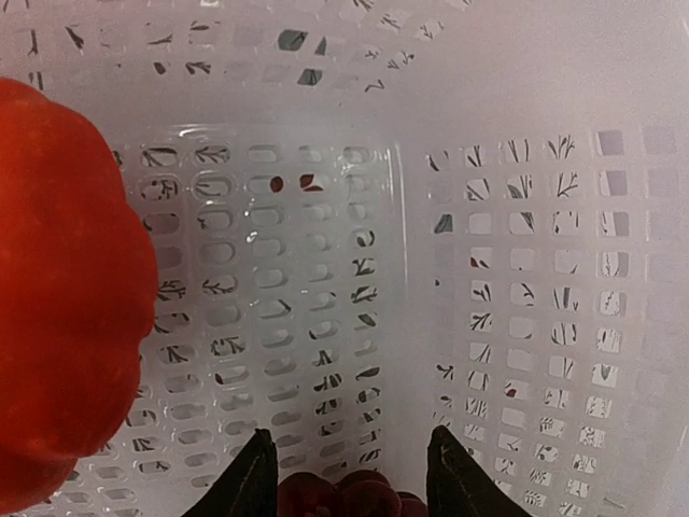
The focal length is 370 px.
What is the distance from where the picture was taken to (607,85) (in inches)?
2.69

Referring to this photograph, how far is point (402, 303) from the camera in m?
0.133

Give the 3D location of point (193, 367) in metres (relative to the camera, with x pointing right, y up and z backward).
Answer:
(-0.047, -0.034, -0.103)

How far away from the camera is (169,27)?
92 mm

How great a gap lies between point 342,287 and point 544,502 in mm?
108

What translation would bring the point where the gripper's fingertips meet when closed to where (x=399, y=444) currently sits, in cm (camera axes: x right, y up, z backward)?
(2.1, -2.7, -4.7)

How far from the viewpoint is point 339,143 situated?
0.394ft

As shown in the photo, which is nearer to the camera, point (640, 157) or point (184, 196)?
point (640, 157)

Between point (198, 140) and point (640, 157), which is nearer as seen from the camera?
point (640, 157)

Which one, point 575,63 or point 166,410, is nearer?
point 575,63

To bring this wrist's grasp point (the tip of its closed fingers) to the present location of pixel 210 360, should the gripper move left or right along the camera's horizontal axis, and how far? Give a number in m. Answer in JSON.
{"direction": "left", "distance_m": 0.044}

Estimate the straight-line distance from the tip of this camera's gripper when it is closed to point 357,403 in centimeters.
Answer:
3.7

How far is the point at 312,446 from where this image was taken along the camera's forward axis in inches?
4.86

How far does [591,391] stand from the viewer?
8.4 centimetres

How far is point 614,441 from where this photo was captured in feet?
0.254

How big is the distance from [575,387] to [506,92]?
87mm

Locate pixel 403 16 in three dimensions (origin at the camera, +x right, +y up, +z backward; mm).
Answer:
(24, 101, -131)

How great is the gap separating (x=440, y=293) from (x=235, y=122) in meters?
0.089

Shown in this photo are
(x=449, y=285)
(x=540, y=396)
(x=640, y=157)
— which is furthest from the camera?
(x=449, y=285)

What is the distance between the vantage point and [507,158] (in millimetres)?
99

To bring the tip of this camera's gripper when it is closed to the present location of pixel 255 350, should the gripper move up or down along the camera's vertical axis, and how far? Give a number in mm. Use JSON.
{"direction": "up", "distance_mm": 22}

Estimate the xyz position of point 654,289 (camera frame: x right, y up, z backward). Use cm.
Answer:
(7.5, -0.8, -6.7)

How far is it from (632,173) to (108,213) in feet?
0.366

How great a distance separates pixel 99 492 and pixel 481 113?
0.177 m

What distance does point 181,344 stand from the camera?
4.00 inches

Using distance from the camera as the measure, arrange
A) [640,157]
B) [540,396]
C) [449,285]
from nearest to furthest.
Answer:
1. [640,157]
2. [540,396]
3. [449,285]

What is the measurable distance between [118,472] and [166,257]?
0.249 ft
